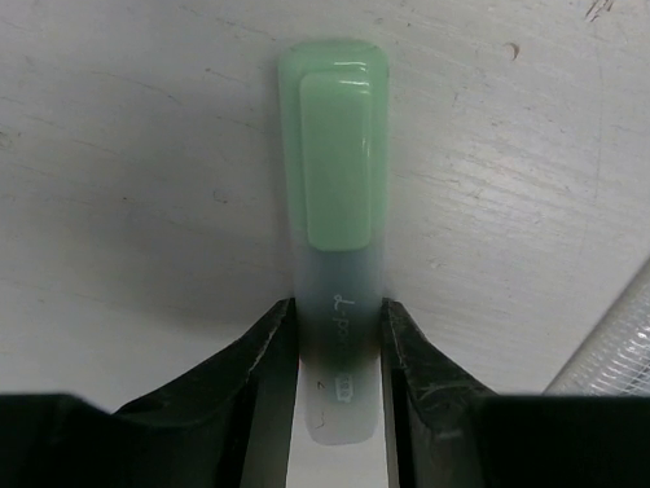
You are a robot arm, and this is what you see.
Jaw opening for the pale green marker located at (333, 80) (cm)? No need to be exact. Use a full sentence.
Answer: In reality, the pale green marker located at (333, 80) is 2 cm wide.
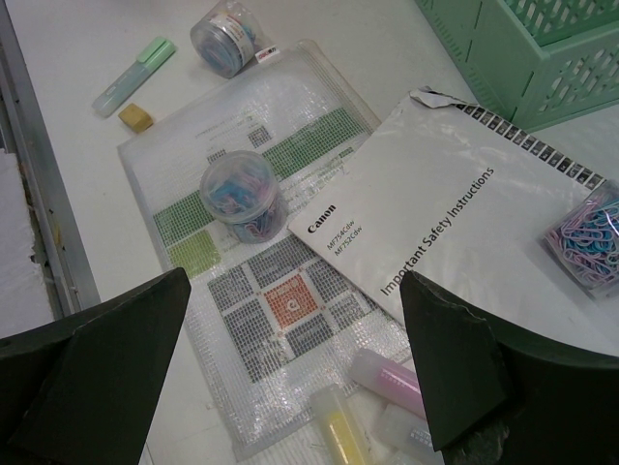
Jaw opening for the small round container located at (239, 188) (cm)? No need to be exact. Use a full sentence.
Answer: In reality, the small round container located at (239, 188) is 8 cm wide.
